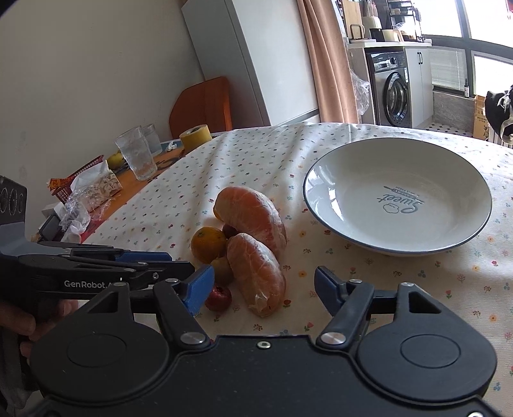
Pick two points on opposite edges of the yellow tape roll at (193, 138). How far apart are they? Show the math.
Real size ~ 7.7 cm
Opposite edges: (182, 144), (209, 130)
Size in the image = sqrt((209 - 182)**2 + (144 - 130)**2) = 30 px
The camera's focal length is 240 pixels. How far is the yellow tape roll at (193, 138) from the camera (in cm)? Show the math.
Distance = focal length * real size / size in the image = 240 * 7.7 / 30 = 61.6 cm
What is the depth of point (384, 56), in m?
1.258
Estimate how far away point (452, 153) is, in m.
0.218
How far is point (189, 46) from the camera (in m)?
1.128
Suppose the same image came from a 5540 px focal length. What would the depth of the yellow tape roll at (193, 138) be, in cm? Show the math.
Distance = focal length * real size / size in the image = 5540 * 7.7 / 30 = 1421.9 cm
